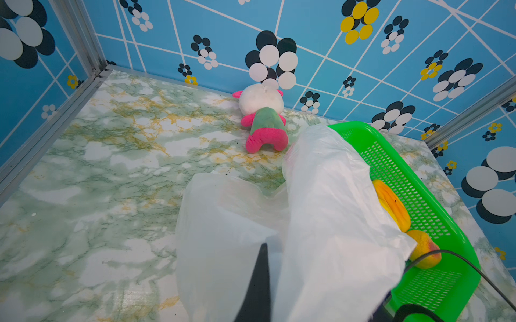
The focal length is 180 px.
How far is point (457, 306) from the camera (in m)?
0.275
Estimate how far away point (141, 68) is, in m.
0.511
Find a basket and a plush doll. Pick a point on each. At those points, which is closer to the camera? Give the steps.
Basket: at (439, 287), depth: about 32.2 cm
Plush doll: at (260, 99), depth: about 45.8 cm
Comparison: 32.2 < 45.8
Closer: basket
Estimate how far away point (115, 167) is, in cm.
34.4
